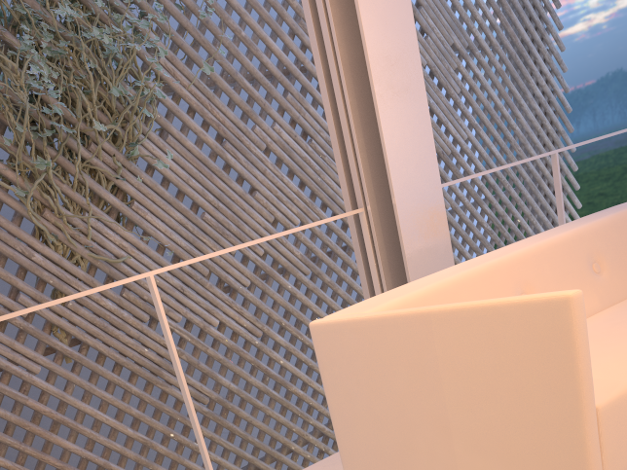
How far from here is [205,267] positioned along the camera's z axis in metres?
3.51

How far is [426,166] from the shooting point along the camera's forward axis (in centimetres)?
196

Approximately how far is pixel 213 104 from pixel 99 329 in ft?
3.42

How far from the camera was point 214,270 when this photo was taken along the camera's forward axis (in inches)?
139

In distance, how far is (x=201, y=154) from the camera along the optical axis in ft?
11.7

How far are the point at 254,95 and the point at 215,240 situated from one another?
2.10ft

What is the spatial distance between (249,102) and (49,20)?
0.95m

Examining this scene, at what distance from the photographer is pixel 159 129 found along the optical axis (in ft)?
11.5

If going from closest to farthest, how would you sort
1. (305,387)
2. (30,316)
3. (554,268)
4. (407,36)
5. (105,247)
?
(554,268), (407,36), (30,316), (105,247), (305,387)

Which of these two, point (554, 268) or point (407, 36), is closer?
point (554, 268)

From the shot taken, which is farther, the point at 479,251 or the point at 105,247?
the point at 479,251

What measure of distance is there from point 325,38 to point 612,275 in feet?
2.54

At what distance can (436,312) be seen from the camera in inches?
45.5

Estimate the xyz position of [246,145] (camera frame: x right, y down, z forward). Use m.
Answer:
(-0.28, -0.34, 3.76)

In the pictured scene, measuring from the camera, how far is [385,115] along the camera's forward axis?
6.21ft

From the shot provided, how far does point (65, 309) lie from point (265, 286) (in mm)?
981

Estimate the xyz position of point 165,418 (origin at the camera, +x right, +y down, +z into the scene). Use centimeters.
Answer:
(-88, 102, 474)

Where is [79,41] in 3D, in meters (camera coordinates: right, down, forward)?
(-0.83, -0.63, 3.27)

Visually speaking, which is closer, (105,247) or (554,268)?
(554,268)

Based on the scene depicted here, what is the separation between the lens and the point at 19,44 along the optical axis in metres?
3.10

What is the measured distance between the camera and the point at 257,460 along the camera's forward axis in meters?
3.49

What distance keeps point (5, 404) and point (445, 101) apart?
2.79 m

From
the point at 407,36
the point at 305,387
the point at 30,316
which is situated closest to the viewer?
the point at 407,36
